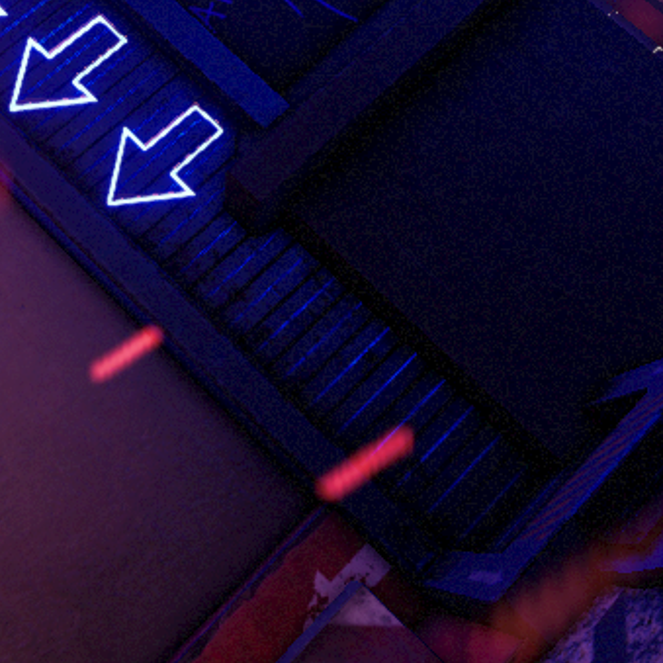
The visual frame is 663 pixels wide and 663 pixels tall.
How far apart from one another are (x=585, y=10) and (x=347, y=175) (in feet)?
10.3

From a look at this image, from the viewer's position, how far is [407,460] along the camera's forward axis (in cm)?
583

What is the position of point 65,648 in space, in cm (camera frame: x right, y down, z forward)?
(-242, 290, 513)

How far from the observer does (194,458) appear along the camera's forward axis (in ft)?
19.6

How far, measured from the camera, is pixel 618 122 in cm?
692

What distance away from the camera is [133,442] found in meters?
5.90

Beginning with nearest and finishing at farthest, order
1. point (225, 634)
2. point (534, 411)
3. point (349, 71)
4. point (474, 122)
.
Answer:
1. point (225, 634)
2. point (534, 411)
3. point (349, 71)
4. point (474, 122)

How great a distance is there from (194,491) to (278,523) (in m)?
0.88

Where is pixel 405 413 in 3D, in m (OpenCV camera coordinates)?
(0.65, 0.79, 5.97)

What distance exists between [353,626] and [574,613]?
1358 millimetres

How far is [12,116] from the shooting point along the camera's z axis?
617 cm

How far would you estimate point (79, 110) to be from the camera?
6322 millimetres

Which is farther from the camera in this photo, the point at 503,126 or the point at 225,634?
the point at 503,126

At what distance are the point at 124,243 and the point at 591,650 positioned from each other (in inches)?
188

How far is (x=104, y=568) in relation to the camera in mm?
5441

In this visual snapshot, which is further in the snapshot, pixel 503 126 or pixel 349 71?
pixel 503 126

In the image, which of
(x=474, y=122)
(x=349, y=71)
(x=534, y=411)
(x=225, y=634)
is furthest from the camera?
(x=474, y=122)

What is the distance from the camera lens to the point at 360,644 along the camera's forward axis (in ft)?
13.0

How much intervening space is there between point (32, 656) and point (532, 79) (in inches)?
288

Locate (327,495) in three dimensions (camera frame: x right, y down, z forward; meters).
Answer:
(-0.06, 1.45, 5.40)

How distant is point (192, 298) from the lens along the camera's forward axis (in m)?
5.93

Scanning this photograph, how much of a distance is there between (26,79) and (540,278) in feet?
17.9

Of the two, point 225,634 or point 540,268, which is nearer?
point 225,634
